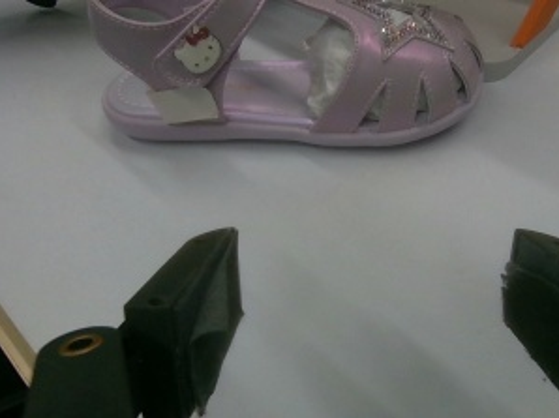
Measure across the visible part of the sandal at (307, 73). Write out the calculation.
Real size ~ 14.9 cm
Endpoints: (130, 73), (481, 73)
Size in pixels = 481 - 130 = 351 px
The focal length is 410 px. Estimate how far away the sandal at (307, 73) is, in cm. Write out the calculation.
Distance from the camera = focal length * real size / size in pixels = 410 * 14.9 / 351 = 17.4 cm
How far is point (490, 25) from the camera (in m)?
0.253
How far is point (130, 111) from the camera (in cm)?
17.7
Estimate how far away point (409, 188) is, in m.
0.175
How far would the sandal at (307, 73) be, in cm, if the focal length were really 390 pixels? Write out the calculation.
Distance from the camera = focal length * real size / size in pixels = 390 * 14.9 / 351 = 16.6 cm
